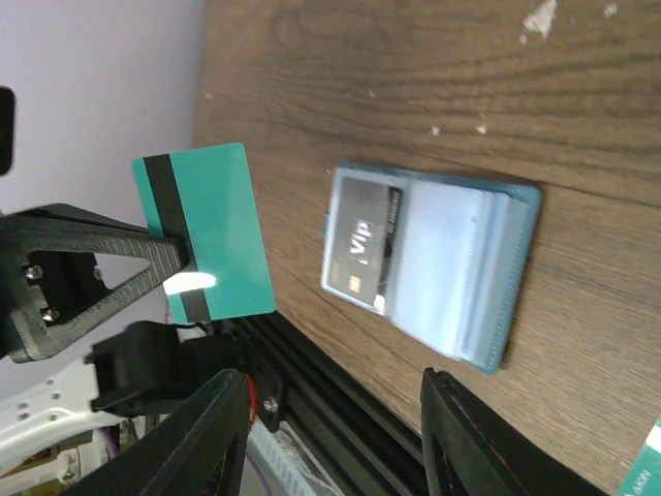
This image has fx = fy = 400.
Prompt: Should a centred tool travel away from or towards the right side of the frame to grab the teal credit card at pixel <196, 191>?
1) towards
2) away from
Response: 2)

Prompt: If the gripper were lined up over the teal credit card at pixel <196, 191> but meant to reach the black VIP card at pixel <368, 212>, which way should it shift in the image, right or left?
1) right
2) left
Response: 1)

Prompt: If pixel size alone were used to judge real size, would that method overestimate or underestimate the teal credit card at pixel <196, 191> relative to the black VIP card at pixel <368, 212>?
1) overestimate
2) underestimate
Response: 1)

